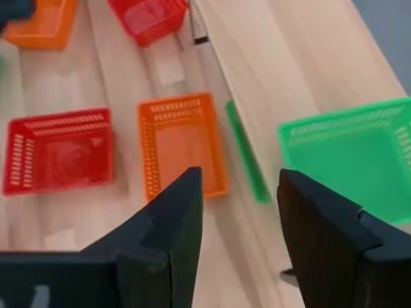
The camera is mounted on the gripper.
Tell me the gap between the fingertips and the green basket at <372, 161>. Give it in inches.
approx. 12.9 in

